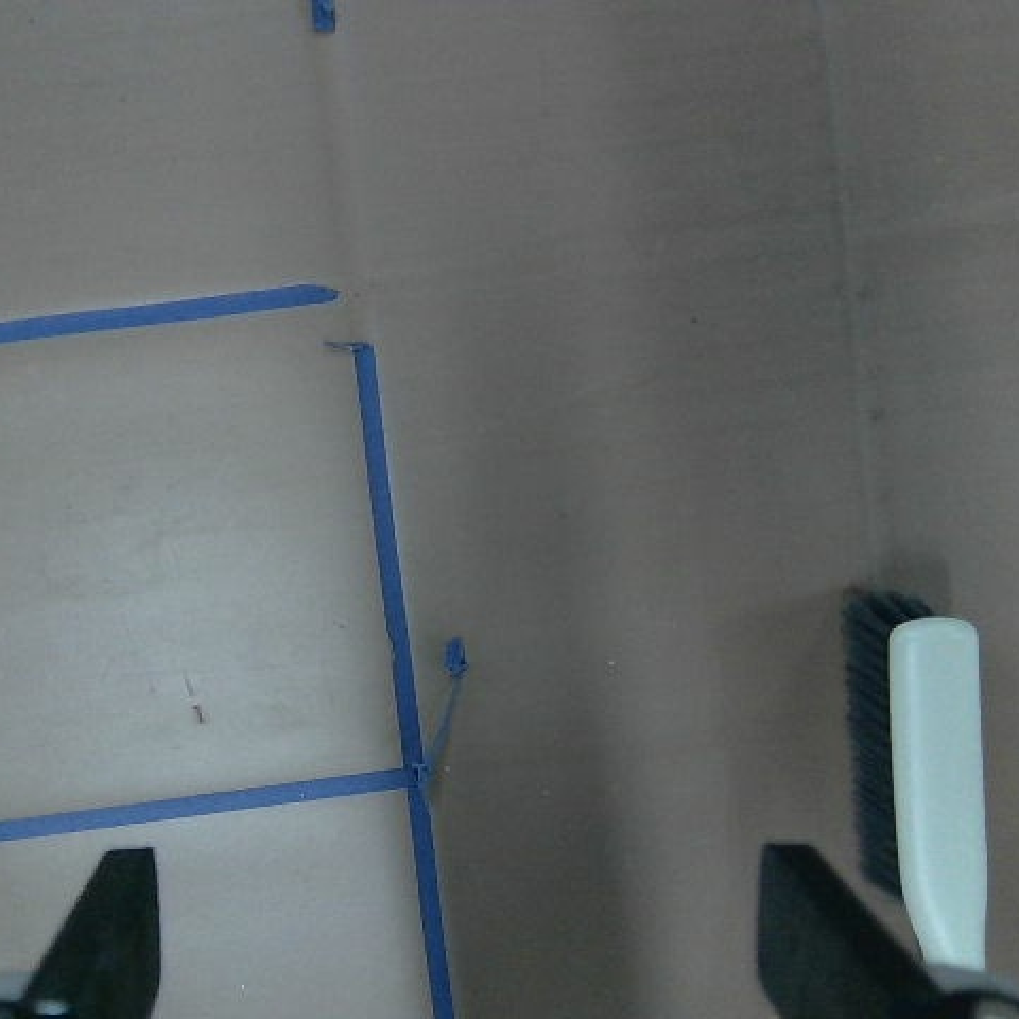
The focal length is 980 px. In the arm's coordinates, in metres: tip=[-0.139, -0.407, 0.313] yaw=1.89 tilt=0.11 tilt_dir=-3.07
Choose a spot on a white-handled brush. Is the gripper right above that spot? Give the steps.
White-handled brush: at (937, 788)
Going straight down, the gripper lands at: (404, 627)
Offset right in the picture ≈ 0.230 m
Offset up in the picture ≈ -0.069 m
Picture right, in the arm's axes = (cos(yaw), sin(yaw)) = (cos(1.89), sin(1.89)) = (-0.314, 0.949)
Picture up, in the arm's axes = (-sin(yaw), cos(yaw)) = (-0.949, -0.314)
Move = offset right × picture right + offset up × picture up = 0.230 × (-0.314, 0.949) + (-0.069) × (-0.949, -0.314) = (-0.007, 0.240) m
New position = tip + move = (-0.139, -0.407) + (-0.007, 0.240) = (-0.146, -0.167) m
Distance to move = √((-0.007)² + 0.240²) = 0.240 m
Lined up (within 0.02 m)? 0.240 ≥ 0.02, so no
